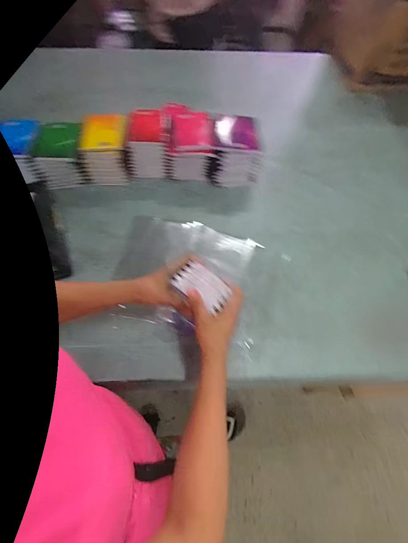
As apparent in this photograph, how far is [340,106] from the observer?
3.632ft

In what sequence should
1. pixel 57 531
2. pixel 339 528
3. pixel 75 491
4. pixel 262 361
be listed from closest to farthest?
pixel 57 531 → pixel 75 491 → pixel 262 361 → pixel 339 528

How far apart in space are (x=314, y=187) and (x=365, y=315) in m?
0.371

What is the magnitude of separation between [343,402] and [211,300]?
3.653 feet

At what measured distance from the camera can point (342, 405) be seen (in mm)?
1232

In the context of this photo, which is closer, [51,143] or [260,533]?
[51,143]

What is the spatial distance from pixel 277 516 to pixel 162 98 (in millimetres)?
1747

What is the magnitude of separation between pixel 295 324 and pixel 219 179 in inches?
17.06

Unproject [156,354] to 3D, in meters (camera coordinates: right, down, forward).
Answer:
(-0.089, 0.157, 0.546)

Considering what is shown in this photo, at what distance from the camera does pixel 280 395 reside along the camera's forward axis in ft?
4.336

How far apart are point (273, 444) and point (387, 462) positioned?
0.432m

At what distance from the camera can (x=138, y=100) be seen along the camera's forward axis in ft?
4.062

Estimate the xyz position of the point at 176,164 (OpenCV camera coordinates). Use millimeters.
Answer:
(-70, -277, 744)

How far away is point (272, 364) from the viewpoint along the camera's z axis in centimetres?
53.1

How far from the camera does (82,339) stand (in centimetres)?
55.2

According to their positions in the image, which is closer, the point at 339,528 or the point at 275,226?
the point at 275,226

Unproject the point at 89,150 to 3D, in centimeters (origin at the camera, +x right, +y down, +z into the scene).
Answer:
(-28.4, -30.0, 71.2)

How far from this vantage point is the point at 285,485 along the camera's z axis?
1.166 meters

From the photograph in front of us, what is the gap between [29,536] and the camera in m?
0.184

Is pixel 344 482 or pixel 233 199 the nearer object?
pixel 233 199

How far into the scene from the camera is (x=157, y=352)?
0.547m

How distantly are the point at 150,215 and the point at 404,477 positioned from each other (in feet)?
4.356

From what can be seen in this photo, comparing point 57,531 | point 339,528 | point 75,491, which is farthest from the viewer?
point 339,528
